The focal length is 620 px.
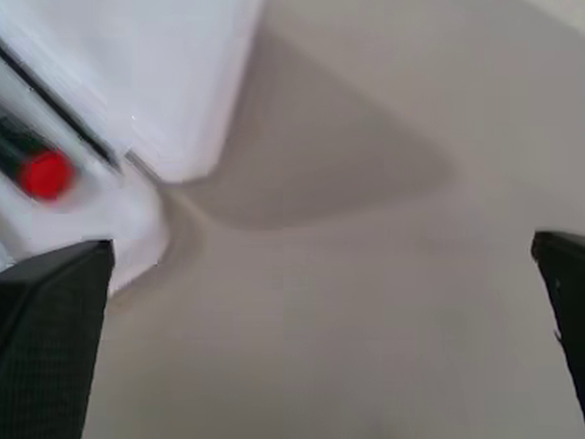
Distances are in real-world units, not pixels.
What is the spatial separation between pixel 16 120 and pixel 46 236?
0.05 m

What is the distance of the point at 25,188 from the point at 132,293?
0.05 m

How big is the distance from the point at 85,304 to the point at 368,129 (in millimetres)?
172

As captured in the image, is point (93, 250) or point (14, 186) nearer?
point (93, 250)

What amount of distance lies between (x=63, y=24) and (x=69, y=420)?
18.1cm

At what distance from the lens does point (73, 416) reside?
0.08 meters

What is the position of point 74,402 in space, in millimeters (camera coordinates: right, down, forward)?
(-29, 24, 81)

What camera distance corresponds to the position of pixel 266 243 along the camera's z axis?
0.21m

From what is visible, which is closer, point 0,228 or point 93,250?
point 93,250

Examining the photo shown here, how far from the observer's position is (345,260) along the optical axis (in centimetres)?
20.4

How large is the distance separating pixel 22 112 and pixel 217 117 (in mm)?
100

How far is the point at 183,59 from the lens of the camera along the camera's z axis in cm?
18.3

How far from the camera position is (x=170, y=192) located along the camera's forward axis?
0.22 m

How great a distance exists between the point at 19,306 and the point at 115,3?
154 millimetres

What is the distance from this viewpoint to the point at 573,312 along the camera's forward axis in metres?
0.09

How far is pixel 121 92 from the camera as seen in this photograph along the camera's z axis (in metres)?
0.21

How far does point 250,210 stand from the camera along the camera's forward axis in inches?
8.49

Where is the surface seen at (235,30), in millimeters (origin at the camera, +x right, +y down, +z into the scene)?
(-16, -51, 166)

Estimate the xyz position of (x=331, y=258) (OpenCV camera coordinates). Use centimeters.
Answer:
(1.3, 1.3, 20.5)

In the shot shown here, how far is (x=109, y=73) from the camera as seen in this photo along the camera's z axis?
211mm
